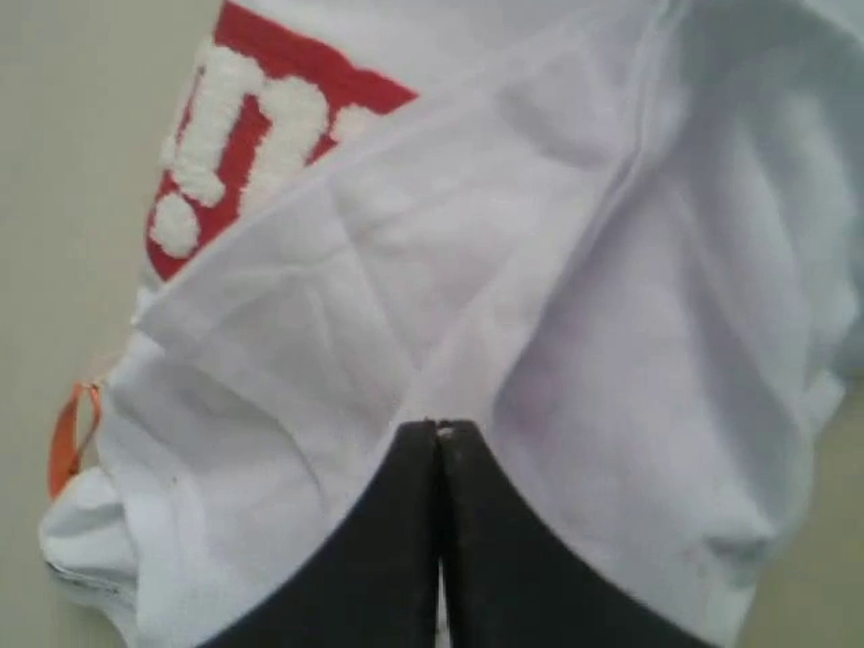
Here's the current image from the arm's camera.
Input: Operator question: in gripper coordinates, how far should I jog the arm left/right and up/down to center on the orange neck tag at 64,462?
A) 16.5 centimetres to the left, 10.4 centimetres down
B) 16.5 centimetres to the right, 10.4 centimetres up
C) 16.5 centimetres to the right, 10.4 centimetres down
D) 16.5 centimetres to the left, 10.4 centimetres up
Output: A
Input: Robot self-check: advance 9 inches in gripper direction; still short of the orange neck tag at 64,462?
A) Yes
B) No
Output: B
